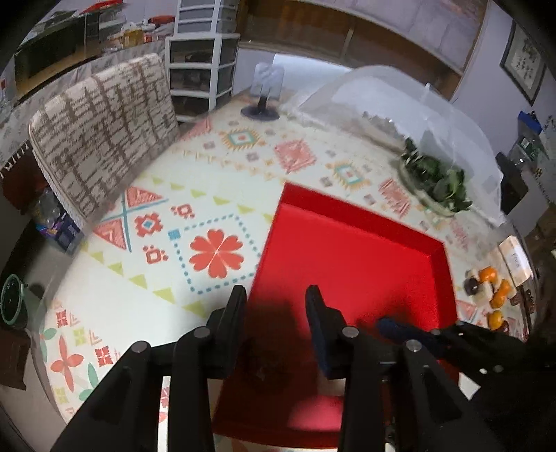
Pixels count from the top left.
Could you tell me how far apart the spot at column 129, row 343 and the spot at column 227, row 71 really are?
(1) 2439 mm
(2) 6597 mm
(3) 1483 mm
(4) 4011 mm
(3)
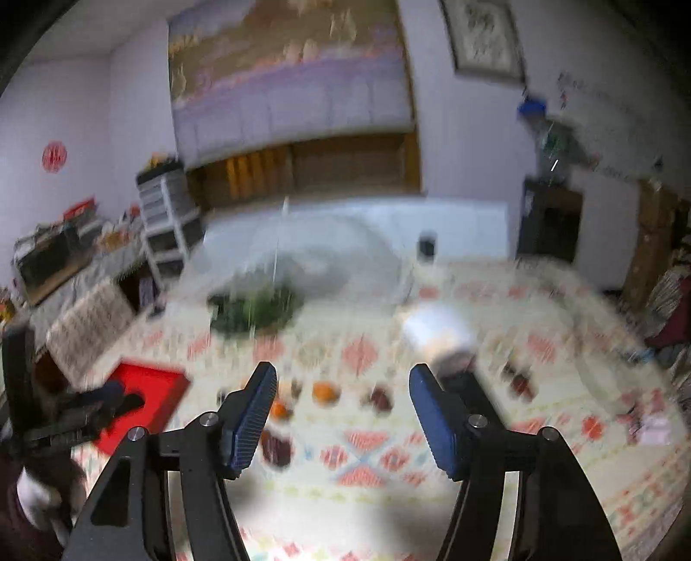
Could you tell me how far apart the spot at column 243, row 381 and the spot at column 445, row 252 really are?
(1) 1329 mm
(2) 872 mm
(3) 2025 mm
(2)
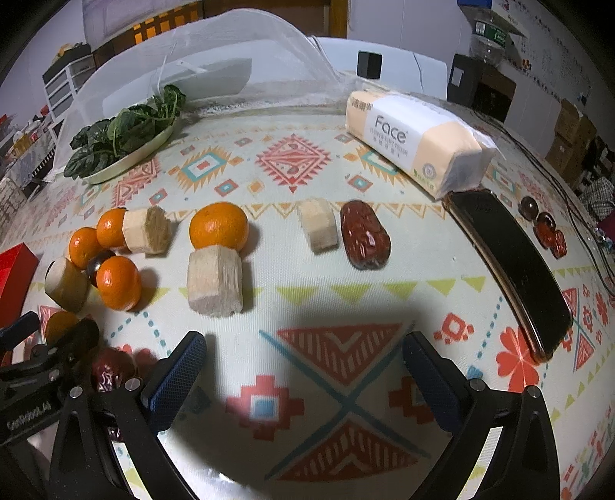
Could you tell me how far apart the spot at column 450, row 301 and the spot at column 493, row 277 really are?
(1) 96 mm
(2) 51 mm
(2)
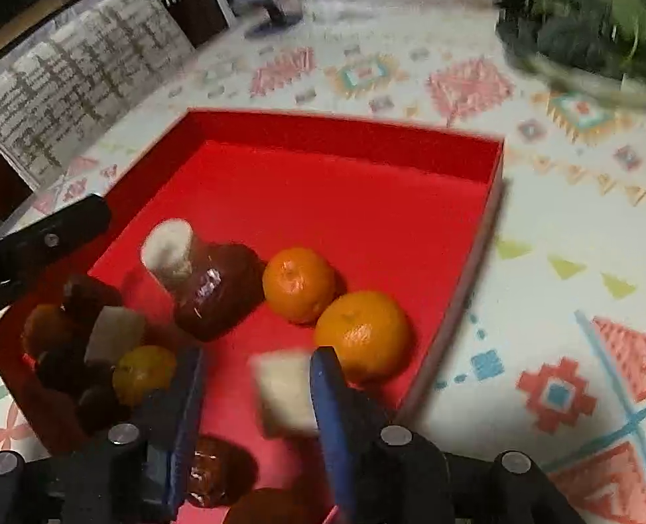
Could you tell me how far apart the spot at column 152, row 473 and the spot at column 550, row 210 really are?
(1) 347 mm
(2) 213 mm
(2)
